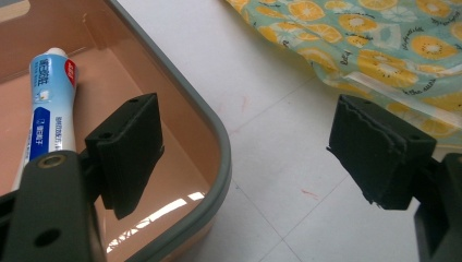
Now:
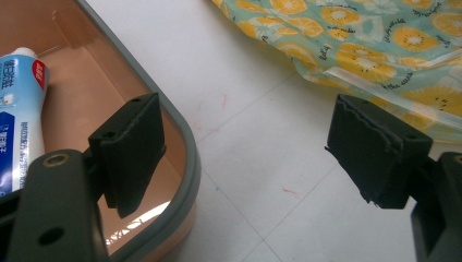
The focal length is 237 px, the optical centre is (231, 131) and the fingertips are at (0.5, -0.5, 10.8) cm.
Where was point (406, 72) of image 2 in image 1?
[428, 78]
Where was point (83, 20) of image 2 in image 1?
[114, 22]
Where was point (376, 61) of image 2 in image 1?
[397, 67]
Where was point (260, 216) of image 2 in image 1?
[280, 216]
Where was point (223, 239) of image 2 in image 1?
[243, 237]
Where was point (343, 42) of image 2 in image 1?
[361, 48]
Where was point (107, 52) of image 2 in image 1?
[136, 53]
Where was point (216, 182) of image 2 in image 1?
[236, 182]
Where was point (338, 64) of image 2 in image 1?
[359, 70]
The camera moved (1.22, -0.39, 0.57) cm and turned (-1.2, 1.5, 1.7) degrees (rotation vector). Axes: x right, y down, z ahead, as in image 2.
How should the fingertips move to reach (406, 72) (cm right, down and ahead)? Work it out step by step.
Match in image 1: (428, 78)
Lens distortion: small
Without the rotation = (428, 78) rotated by (1.2, -1.5, -1.7) degrees = (417, 68)
Shift in x = 417 - 406 = 11 px
Pixels from centre = 417 - 231 = 186 px
Depth = (focal length · move right - pixels from centre · move ahead) / shift = (237 · 1.22 - 186 · 0.57) / 11 = (289.14 - 106.02) / 11 = 183.12 / 11 = 16.6 cm
Right of the camera ≈ 12.4 cm
Down from the camera ≈ -4.2 cm
Offset = (right, down, depth) - fingertips = (12.4, -4.2, 16.6) - (0.5, -0.5, 10.8) = (11.9, -3.7, 5.8) cm
Between the fingers? no
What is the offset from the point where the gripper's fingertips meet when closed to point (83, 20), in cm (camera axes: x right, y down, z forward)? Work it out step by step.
Match in image 1: (114, 22)
Lens distortion: small
Without the rotation = (114, 22) rotated by (1.2, -1.5, -1.7) degrees = (102, 18)
Shift in x = 102 - 83 = 19 px
Pixels from centre = 102 - 231 = -129 px
Depth = (focal length · move right - pixels from centre · move ahead) / shift = (237 · 1.22 - (-129) · 0.57) / 19 = (289.14 - (-73.53)) / 19 = 362.67 / 19 = 19.1 cm
Right of the camera = (x - centre x) · depth / focal length = (83 - 231) · 19.1 / 237 = -11.9 cm
Down from the camera = (y - centre y) · depth / focal length = (20 - 131) · 19.1 / 237 = -8.9 cm
Offset = (right, down, depth) - fingertips = (-11.9, -8.9, 19.1) - (0.5, -0.5, 10.8) = (-12.4, -8.4, 8.3) cm
Between the fingers? no
